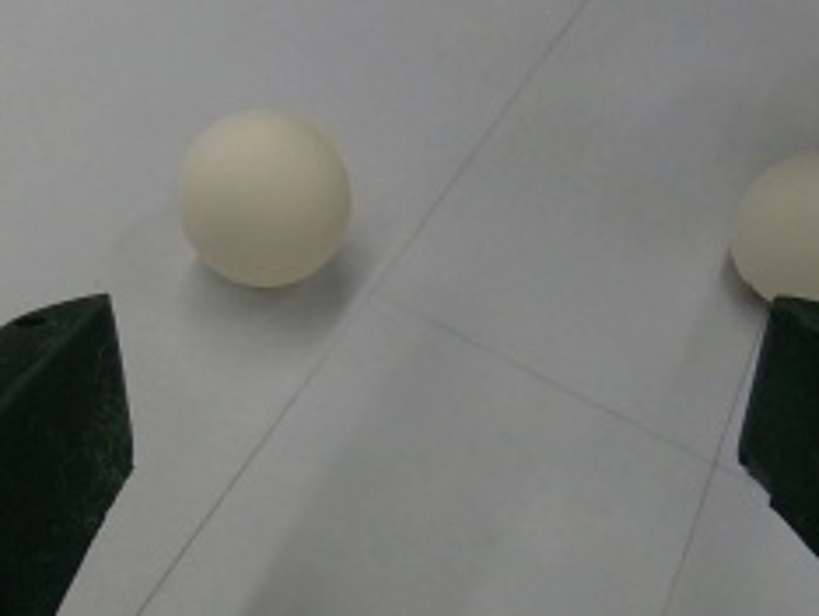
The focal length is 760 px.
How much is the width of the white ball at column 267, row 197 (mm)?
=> 36 mm
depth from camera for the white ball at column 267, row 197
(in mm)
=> 161 mm
